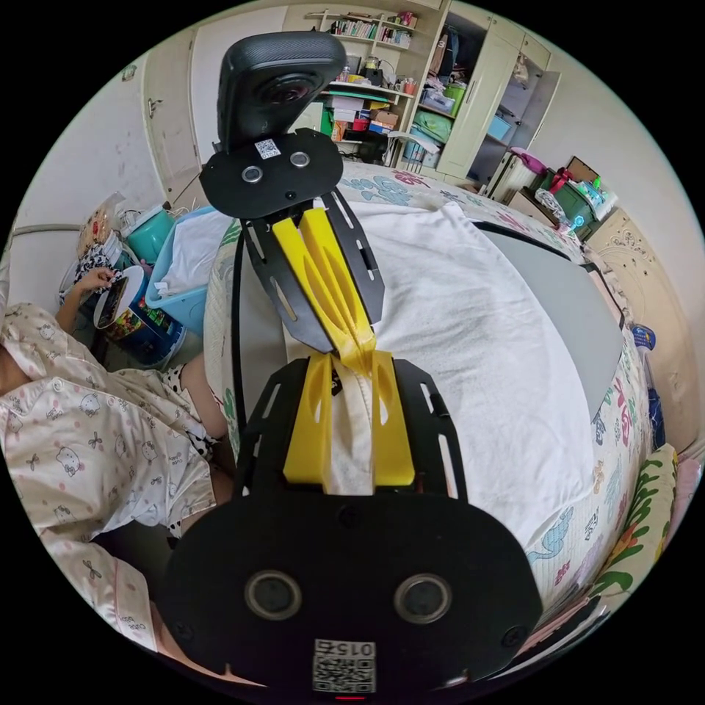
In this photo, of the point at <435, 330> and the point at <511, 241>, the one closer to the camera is the point at <435, 330>.
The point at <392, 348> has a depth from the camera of 32.4 cm.
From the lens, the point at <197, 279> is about 95.7 cm away.
